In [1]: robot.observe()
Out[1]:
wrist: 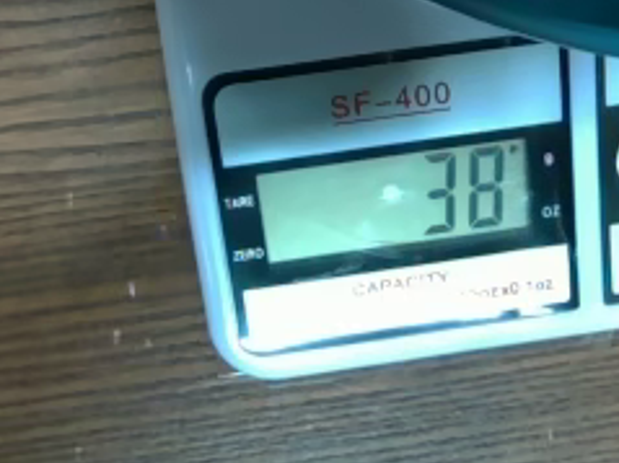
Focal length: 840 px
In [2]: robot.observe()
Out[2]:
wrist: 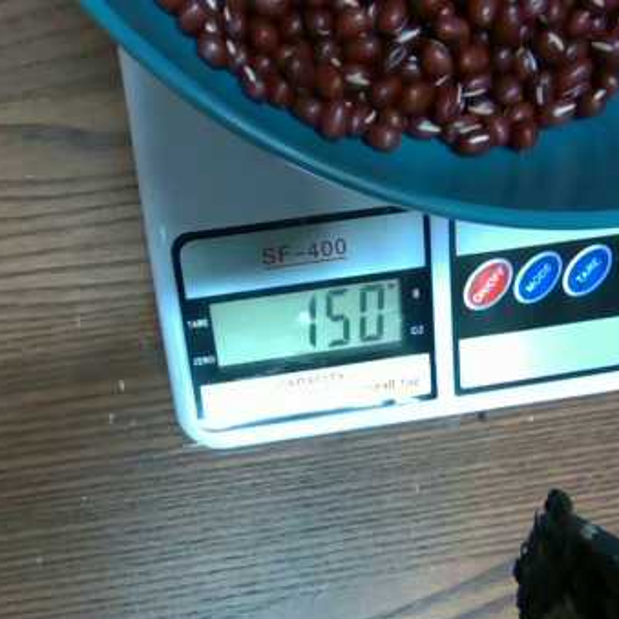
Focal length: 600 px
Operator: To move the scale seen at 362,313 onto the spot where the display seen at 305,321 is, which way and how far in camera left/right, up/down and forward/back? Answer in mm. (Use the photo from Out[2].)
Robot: left by 16 millimetres, down by 3 millimetres and back by 1 millimetre
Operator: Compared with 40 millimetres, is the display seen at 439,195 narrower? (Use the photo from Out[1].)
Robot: yes
